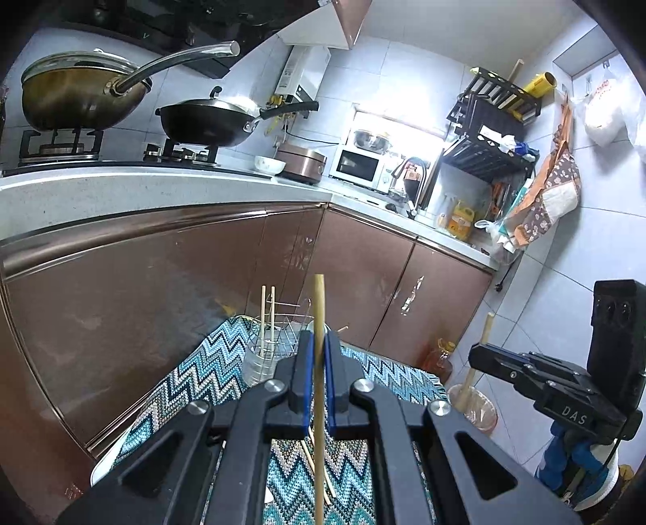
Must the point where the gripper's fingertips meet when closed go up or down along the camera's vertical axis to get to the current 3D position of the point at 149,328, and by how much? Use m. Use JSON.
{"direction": "down", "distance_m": 0.053}

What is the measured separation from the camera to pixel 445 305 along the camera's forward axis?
1120 mm

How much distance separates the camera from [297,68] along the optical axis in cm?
110.0

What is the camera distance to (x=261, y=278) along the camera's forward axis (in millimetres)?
721

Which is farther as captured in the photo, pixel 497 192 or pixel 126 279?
pixel 497 192

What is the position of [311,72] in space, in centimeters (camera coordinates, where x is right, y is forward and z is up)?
(-5.1, 118.7, 126.2)

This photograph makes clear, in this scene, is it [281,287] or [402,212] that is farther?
[402,212]

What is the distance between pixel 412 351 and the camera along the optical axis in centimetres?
122.9

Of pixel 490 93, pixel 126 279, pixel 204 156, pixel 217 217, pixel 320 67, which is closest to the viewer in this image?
pixel 126 279

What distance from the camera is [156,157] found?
1.151ft

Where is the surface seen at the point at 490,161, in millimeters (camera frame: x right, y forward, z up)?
(905, 984, 585)

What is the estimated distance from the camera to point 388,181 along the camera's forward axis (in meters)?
1.512

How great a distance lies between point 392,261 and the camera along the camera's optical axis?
3.748ft

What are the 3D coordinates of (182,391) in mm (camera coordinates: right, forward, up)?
(-239, 346, -208)

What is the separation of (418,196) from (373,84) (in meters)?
0.915

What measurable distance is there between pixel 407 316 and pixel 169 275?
111.4 centimetres

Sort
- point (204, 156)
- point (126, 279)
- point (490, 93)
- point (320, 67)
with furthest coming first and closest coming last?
point (320, 67) → point (490, 93) → point (204, 156) → point (126, 279)

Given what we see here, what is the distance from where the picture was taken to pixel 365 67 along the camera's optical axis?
134.9 cm

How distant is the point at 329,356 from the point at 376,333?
1.231 m

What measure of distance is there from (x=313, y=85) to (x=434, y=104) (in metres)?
0.855

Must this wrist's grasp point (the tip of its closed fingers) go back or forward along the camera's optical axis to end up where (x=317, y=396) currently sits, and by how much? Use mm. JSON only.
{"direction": "back", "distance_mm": 19}

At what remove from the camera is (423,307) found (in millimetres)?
1155

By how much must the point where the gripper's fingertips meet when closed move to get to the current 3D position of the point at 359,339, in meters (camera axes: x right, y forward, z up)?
(0.219, 1.171, -0.332)

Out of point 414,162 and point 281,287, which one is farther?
point 414,162

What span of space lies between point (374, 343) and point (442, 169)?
121.9cm

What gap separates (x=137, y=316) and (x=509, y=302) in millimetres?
1258

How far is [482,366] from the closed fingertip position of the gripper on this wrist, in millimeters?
128
